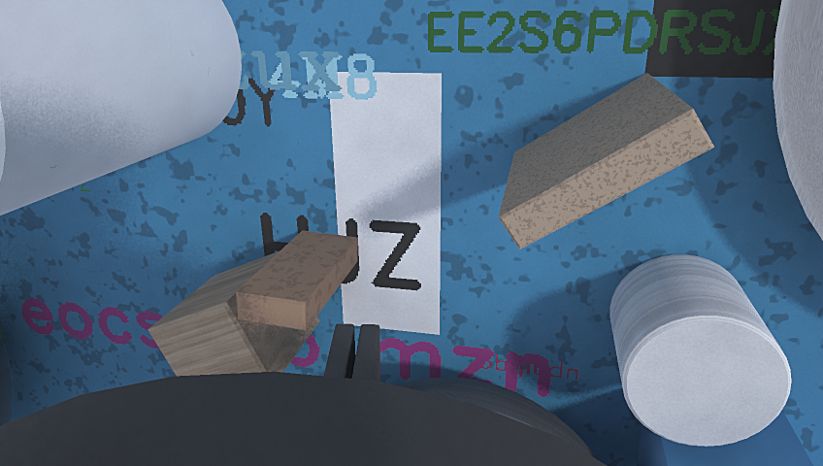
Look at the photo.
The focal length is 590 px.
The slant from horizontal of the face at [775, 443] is 90 degrees.
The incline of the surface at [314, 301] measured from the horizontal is 90 degrees.
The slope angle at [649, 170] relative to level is 0 degrees.
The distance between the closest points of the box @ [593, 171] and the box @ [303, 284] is 0.073 meters.
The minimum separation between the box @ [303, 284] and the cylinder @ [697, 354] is 0.102 meters.
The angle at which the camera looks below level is 65 degrees.
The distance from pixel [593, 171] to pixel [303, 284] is 0.106 meters.
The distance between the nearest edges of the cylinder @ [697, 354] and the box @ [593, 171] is 0.050 meters.
